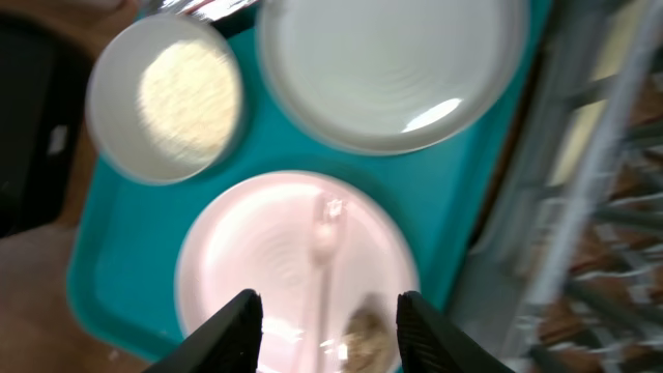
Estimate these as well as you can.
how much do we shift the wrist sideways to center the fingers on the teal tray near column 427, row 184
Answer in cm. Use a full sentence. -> The lateral offset of the teal tray near column 427, row 184 from the gripper fingertips is 7.4 centimetres to the right.
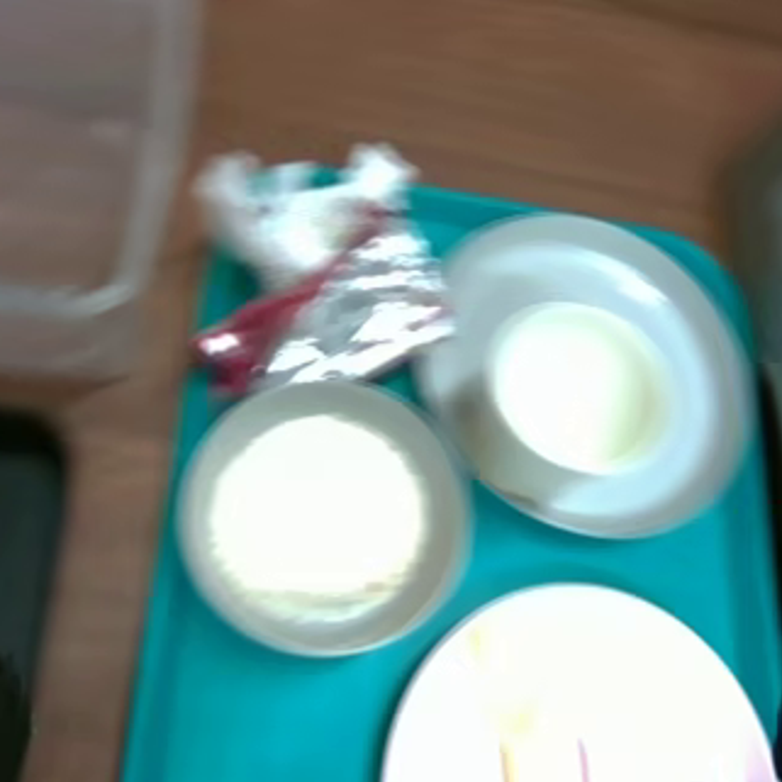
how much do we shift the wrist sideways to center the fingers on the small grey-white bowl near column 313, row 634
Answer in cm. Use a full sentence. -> The lateral offset of the small grey-white bowl near column 313, row 634 from the gripper fingertips is 4.0 centimetres to the left.
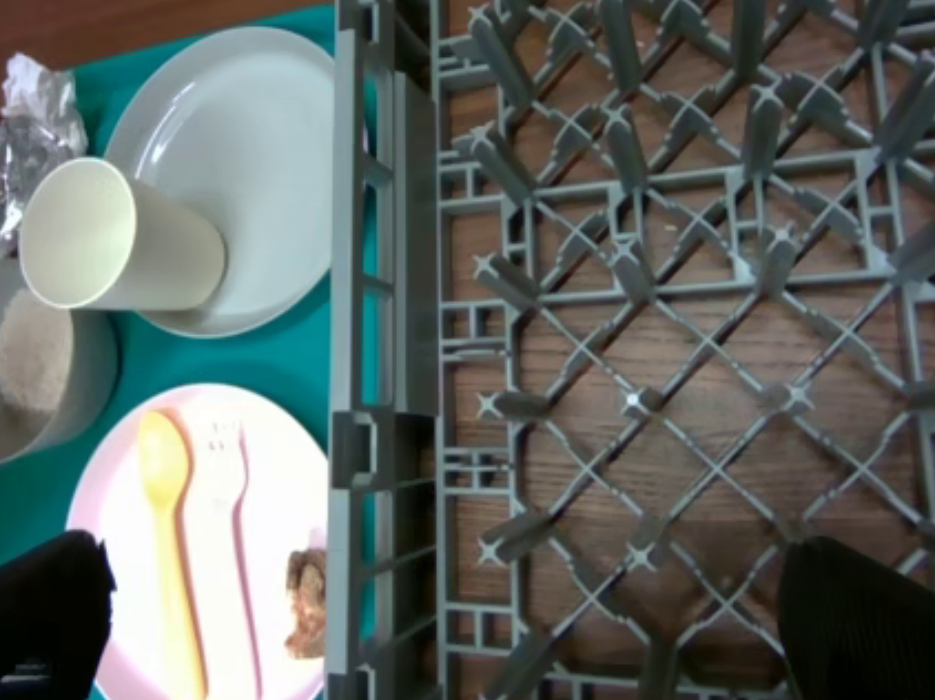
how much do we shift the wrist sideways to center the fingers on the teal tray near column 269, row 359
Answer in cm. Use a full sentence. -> The lateral offset of the teal tray near column 269, row 359 from the gripper fingertips is 10.0 centimetres to the left.
